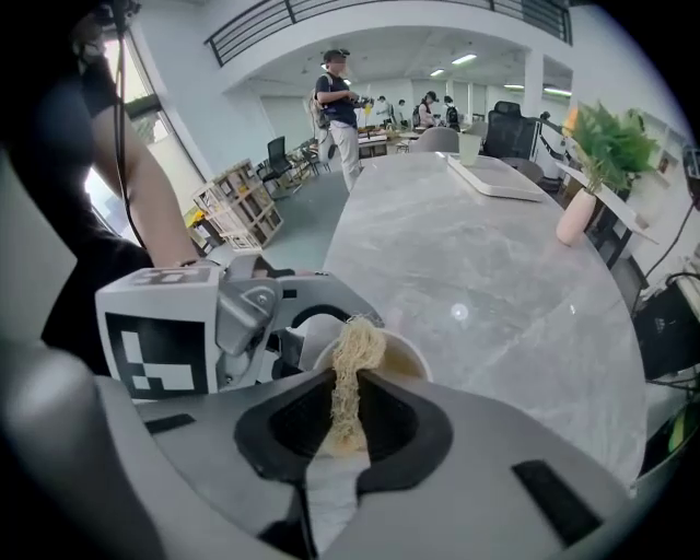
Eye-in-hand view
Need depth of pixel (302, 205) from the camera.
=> 85.1 in
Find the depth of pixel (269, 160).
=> 78.2 in
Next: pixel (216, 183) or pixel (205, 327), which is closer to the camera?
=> Pixel (205, 327)
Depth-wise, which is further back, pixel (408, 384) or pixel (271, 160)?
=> Pixel (271, 160)
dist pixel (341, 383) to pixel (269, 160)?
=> 116.8 in
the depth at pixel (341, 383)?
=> 3.2 in
